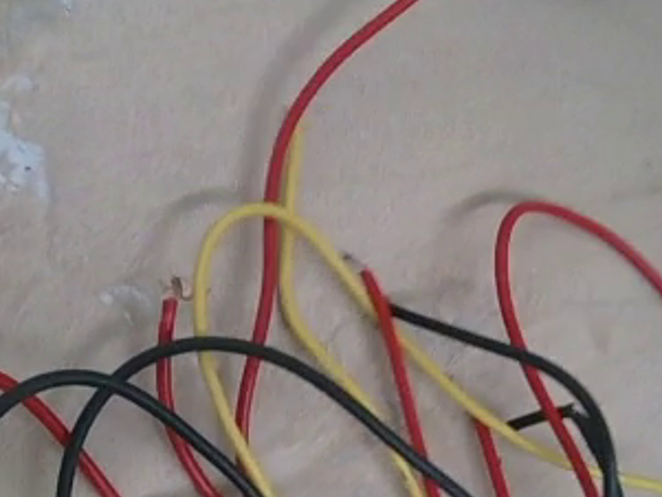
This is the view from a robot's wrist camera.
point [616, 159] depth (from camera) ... 26.3 cm
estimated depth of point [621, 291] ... 25.2 cm
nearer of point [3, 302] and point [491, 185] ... point [3, 302]
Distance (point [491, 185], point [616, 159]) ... 4.5 cm
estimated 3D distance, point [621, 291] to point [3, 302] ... 16.8 cm
